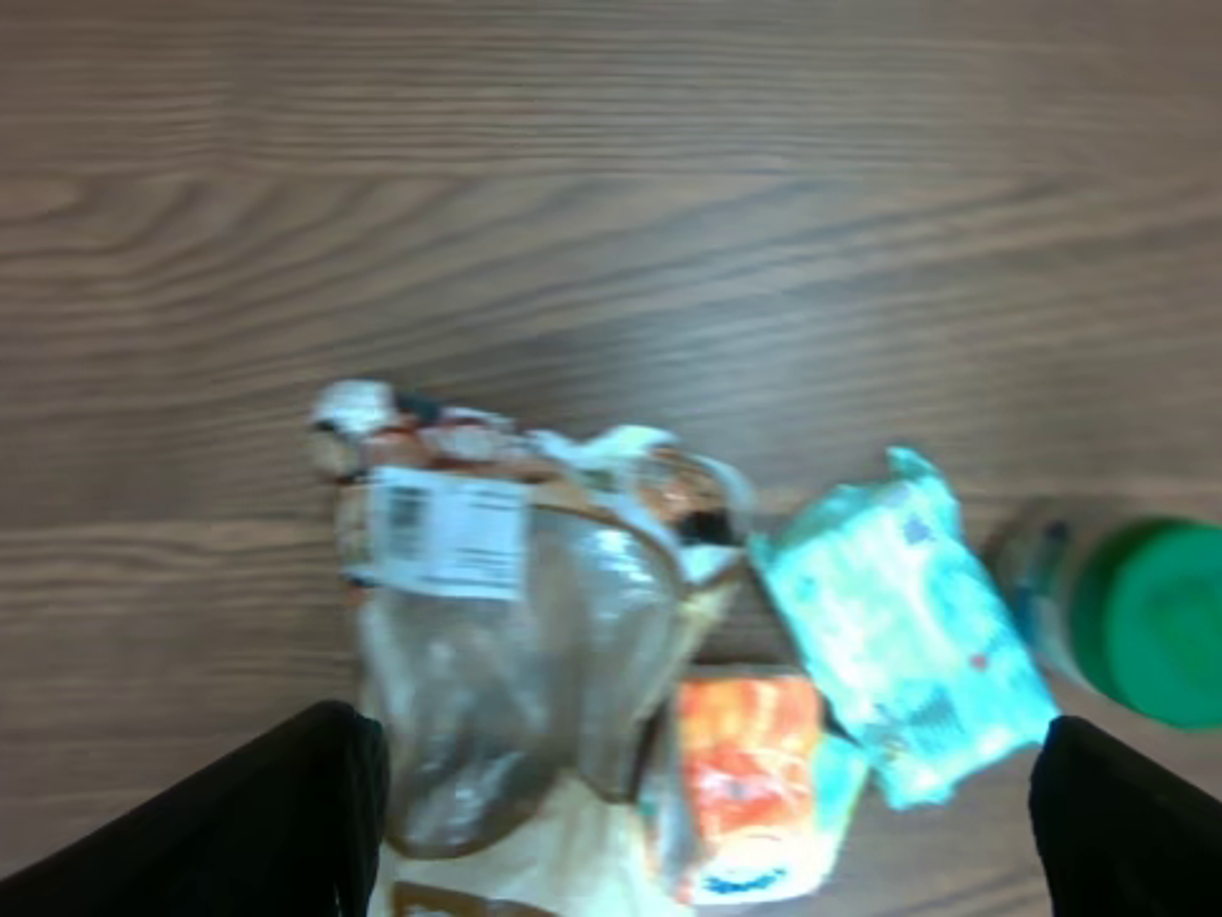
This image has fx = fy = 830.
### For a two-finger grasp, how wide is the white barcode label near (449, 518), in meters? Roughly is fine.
It's about 0.05 m across.

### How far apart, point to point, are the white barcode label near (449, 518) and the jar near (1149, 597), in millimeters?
It comes to 221 mm.

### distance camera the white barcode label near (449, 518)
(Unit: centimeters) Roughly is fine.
Around 26 cm.

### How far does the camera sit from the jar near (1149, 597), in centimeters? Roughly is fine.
I'd say 26 cm.

